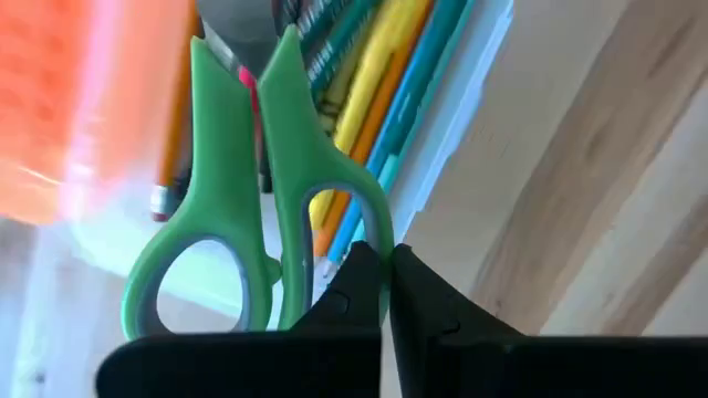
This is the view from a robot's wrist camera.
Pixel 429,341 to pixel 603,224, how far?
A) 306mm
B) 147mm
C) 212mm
B)
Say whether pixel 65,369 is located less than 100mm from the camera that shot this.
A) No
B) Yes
A)
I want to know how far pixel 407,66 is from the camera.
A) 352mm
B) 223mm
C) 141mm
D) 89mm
C)
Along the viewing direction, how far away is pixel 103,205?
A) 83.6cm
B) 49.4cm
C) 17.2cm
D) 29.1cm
C)
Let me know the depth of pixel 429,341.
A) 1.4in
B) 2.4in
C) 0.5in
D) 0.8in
B)
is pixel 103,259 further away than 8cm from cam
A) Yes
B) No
A)
